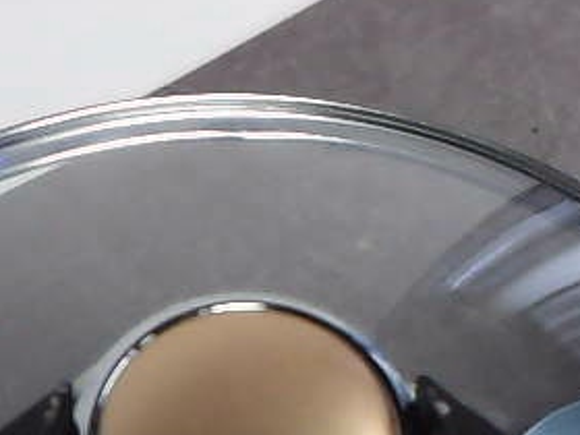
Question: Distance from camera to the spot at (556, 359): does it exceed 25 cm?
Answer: no

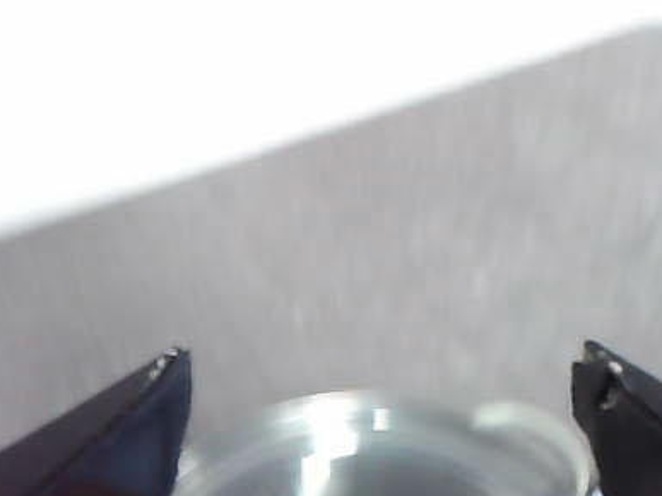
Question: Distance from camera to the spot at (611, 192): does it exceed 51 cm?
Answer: yes

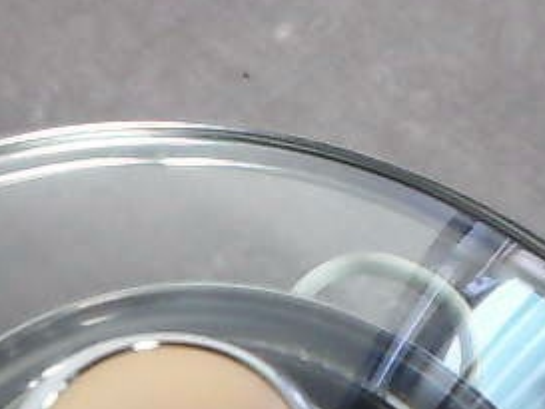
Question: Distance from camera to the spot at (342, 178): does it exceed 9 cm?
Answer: yes

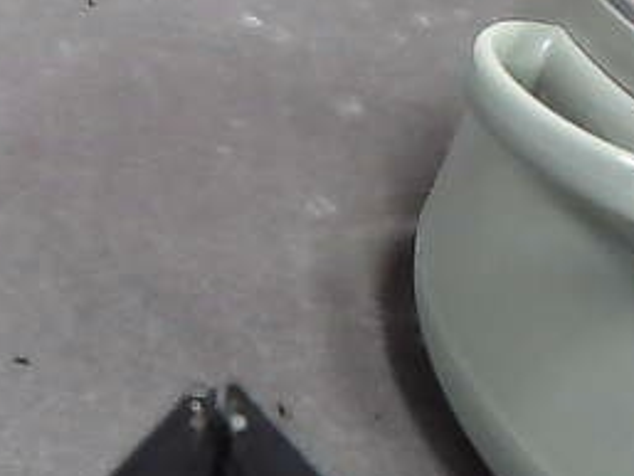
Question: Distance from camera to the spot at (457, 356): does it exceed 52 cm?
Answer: no

